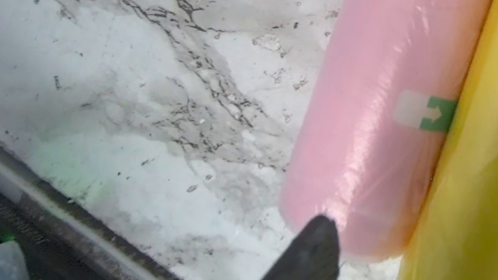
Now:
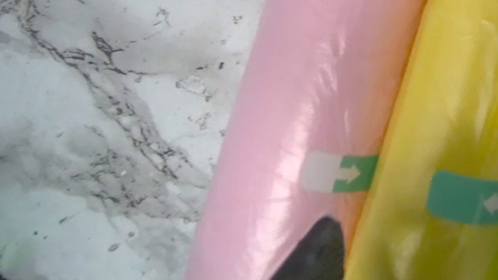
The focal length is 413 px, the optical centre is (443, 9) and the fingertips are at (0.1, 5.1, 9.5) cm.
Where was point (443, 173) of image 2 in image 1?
out of view
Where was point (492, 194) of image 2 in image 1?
out of view
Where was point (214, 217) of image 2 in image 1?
[311, 148]
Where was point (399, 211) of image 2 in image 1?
[485, 142]
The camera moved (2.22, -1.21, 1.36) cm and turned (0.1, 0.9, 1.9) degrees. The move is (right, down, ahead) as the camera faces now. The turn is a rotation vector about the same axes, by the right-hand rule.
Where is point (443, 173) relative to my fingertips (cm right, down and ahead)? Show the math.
Match in image 1: out of view, so can't triangulate
Depth ≈ 10.0 cm
Right of the camera ≈ 0.0 cm
Down from the camera ≈ 3.7 cm
Offset = (right, down, depth) − fingertips = (0.0, 3.7, 10.0) − (0.1, 5.1, 9.5) = (-0.1, -1.4, 0.5) cm
If I closed now, would that point be between the fingertips? maybe
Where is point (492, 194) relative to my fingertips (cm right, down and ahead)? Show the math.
Match in image 1: out of view, so can't triangulate
Depth ≈ 10.1 cm
Right of the camera ≈ 1.2 cm
Down from the camera ≈ 4.2 cm
Offset = (right, down, depth) − fingertips = (1.2, 4.2, 10.1) − (0.1, 5.1, 9.5) = (1.1, -0.9, 0.6) cm
If I closed now, would that point be between the fingertips? maybe
